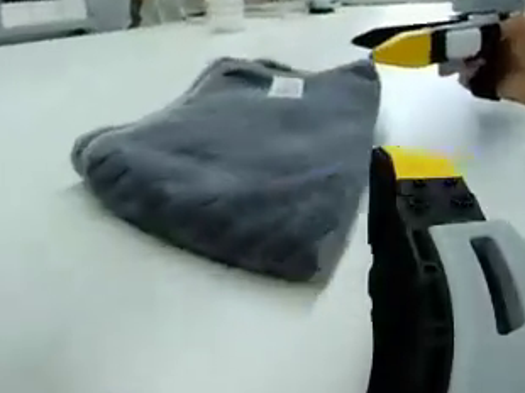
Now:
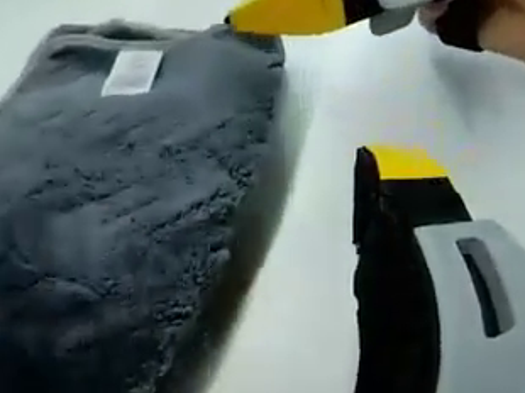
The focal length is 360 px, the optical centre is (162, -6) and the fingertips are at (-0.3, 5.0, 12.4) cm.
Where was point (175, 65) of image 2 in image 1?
[314, 88]
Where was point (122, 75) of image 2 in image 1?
[279, 90]
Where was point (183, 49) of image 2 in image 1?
[319, 79]
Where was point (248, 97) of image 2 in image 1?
[364, 113]
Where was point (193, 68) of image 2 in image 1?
[327, 91]
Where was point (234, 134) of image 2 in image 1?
[351, 137]
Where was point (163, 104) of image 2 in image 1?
[306, 111]
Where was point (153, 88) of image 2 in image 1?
[301, 99]
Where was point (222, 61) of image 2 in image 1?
[347, 88]
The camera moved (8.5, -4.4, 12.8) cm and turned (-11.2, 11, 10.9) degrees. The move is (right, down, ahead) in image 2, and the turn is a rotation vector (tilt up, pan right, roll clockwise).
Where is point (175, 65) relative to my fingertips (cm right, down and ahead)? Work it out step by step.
Match in image 1: (314, 88)
Lens distortion: too large to triangulate
Estimated depth ≈ 21.0 cm
Right of the camera = (x - centre x) × depth / focal length = (175 - 162) × 21.0 / 360 = 0.8 cm
Down from the camera = (y - centre y) × depth / focal length = (65 - (-6)) × 21.0 / 360 = 4.1 cm
Offset = (right, down, depth) - fingertips = (0.8, 4.1, 21.0) - (-0.3, 5.0, 12.4) = (1.1, -0.9, 8.6) cm
Would closing now pinch that exact spot? no
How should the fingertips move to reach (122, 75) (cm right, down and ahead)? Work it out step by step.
Match in image 1: (279, 90)
Lens distortion: too large to triangulate
Estimated depth ≈ 21.0 cm
Right of the camera = (x - centre x) × depth / focal length = (122 - 162) × 21.0 / 360 = -2.3 cm
Down from the camera = (y - centre y) × depth / focal length = (75 - (-6)) × 21.0 / 360 = 4.7 cm
Offset = (right, down, depth) - fingertips = (-2.3, 4.7, 21.0) - (-0.3, 5.0, 12.4) = (-2.0, -0.3, 8.6) cm
Would closing now pinch that exact spot? no
